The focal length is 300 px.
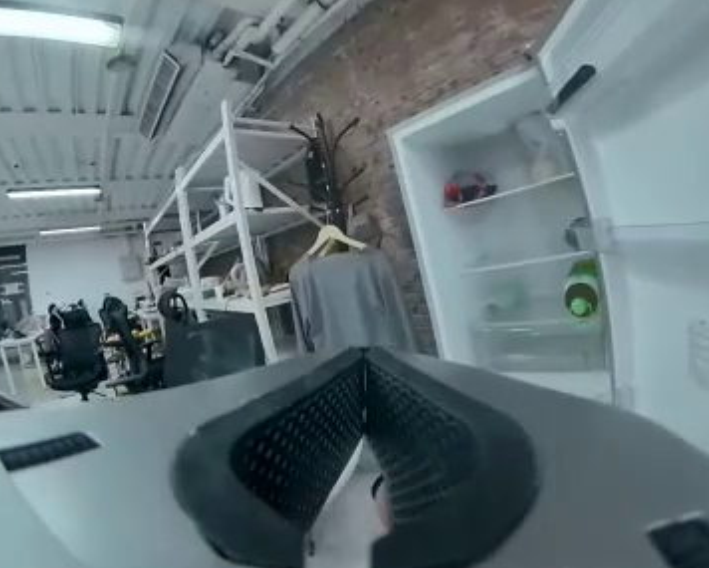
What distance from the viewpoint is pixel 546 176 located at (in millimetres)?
737

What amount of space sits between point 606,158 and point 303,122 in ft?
6.040

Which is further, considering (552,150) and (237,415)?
(552,150)

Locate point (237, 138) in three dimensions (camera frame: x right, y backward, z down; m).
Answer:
(-0.608, -1.358, -0.718)

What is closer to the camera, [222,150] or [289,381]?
[289,381]

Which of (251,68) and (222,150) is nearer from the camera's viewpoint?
(222,150)

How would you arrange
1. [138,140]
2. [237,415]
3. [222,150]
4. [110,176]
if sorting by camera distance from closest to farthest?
[237,415], [222,150], [138,140], [110,176]

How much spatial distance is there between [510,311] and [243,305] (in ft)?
3.802

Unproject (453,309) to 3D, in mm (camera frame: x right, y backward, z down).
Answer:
(285, -867, 81)

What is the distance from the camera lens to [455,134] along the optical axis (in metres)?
0.787

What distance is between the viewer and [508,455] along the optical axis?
0.058 metres

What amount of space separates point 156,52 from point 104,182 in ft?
8.356

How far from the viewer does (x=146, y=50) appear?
144.0cm

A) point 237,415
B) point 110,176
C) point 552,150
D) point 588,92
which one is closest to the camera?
point 237,415

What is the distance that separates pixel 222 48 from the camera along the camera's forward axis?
1.504m

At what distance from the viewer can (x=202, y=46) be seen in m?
1.572

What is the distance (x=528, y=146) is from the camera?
0.737 metres

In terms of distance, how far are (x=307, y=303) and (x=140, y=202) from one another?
412.8 centimetres

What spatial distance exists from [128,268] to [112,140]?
239.4cm

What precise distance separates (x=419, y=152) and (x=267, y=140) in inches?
40.15

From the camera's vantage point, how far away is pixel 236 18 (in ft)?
4.588

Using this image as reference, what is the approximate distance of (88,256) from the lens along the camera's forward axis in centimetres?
375.8

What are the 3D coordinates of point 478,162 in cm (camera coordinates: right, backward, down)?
(47.2, -101.0, -44.3)
